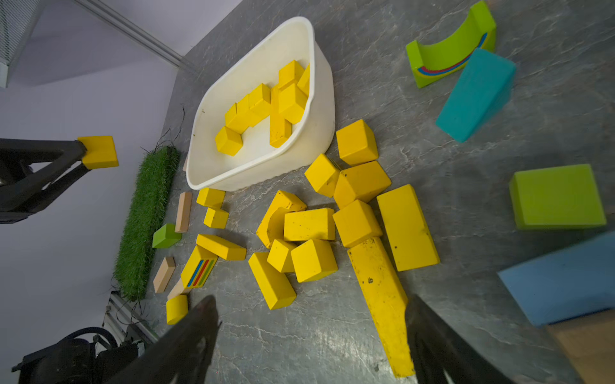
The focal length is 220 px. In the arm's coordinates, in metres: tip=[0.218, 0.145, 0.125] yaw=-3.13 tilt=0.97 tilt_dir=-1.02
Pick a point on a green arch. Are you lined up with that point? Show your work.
Green arch: at (449, 57)
Where the gripper would land, going straight down: (386, 290)
Error right in the image ≈ 0.074 m
Error up in the image ≈ 0.176 m
Image right, in the arm's axes = (cos(yaw), sin(yaw)) = (cos(-3.13), sin(-3.13)) = (-1.000, -0.012)
Image up, in the arm's axes = (-sin(yaw), cos(yaw)) = (0.012, -1.000)
Move = error right * image right + error up * image up = 0.074 * (-1.000, -0.012) + 0.176 * (0.012, -1.000) = (-0.072, -0.177) m
Target = tip + move = (0.218, 0.145) + (-0.072, -0.177) = (0.146, -0.032) m
Length of the move = sqrt((-0.072)^2 + (-0.177)^2) = 0.191 m
Lined up (within 0.02 m)? 0.191 >= 0.02, so no
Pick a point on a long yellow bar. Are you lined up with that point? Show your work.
Long yellow bar: at (380, 293)
Where the gripper would land, going straight down: (386, 290)
Error right in the image ≈ -0.005 m
Error up in the image ≈ -0.003 m
Image right, in the arm's axes = (cos(yaw), sin(yaw)) = (cos(-3.13), sin(-3.13)) = (-1.000, -0.012)
Image up, in the arm's axes = (-sin(yaw), cos(yaw)) = (0.012, -1.000)
Move = error right * image right + error up * image up = -0.005 * (-1.000, -0.012) + (-0.003) * (0.012, -1.000) = (0.005, 0.003) m
Target = tip + move = (0.218, 0.145) + (0.005, 0.003) = (0.223, 0.148) m
Length of the move = sqrt(0.005^2 + 0.003^2) = 0.006 m
Lined up (within 0.02 m)? 0.006 < 0.02, so yes
